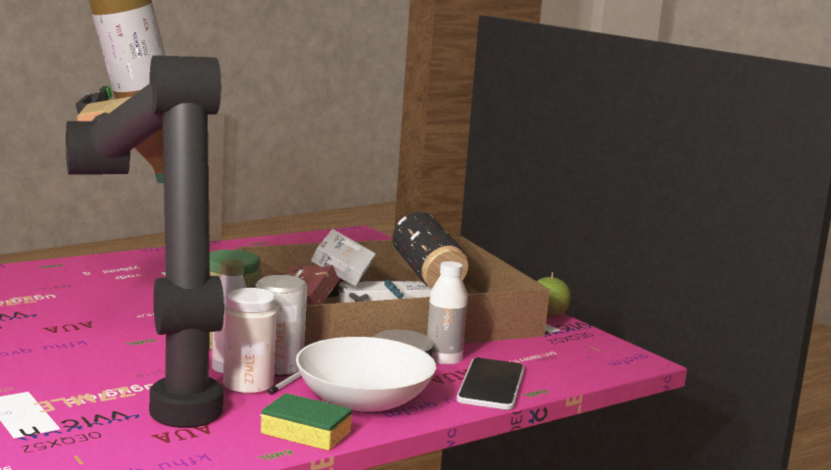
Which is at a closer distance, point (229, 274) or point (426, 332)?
point (229, 274)

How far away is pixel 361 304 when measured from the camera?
5.017 feet

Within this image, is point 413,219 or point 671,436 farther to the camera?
point 671,436

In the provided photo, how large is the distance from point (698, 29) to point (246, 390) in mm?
3485

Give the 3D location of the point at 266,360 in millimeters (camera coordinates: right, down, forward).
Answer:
(-187, 157, 1375)

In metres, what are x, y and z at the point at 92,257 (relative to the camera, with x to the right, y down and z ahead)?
(-0.557, 0.038, 1.897)

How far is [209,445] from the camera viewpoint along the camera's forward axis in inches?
48.87

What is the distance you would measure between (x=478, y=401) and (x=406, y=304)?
0.718 ft

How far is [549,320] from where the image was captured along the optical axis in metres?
1.743

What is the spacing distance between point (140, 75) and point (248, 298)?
44.2 centimetres

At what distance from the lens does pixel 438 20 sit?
3.034 m

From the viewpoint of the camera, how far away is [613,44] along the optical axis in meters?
1.989

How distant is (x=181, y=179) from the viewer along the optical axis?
1.245 m

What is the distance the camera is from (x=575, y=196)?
210.7 cm

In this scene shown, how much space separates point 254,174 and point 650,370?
3.644 meters

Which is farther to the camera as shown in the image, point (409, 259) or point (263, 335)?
point (409, 259)

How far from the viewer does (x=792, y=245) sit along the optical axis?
1.724m
